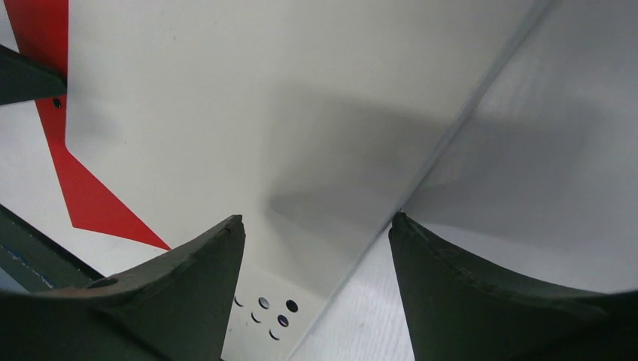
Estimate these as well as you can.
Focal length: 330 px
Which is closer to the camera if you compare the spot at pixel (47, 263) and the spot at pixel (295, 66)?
The spot at pixel (295, 66) is closest.
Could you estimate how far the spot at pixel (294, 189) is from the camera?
I'd say 17.6cm.
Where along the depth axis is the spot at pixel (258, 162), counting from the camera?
It's 18.2cm away.
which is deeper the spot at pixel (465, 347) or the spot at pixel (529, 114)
The spot at pixel (529, 114) is further.
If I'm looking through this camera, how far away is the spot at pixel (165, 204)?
I'd estimate 23.6cm.
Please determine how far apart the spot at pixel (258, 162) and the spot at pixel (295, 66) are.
They're about 5.7cm apart.
